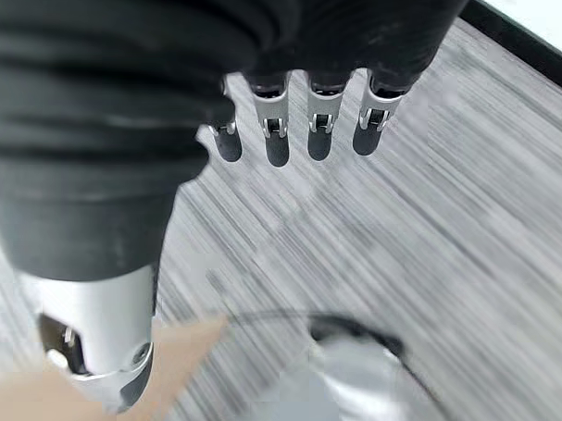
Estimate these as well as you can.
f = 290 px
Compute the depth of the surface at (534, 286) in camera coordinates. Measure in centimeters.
55.7 centimeters
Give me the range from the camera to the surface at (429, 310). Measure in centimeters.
57.7 centimeters
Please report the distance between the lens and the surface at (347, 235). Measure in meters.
0.631 meters
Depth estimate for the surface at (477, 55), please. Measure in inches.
25.4 inches
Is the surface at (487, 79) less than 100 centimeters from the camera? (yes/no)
yes
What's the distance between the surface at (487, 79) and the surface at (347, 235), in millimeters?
429 millimeters
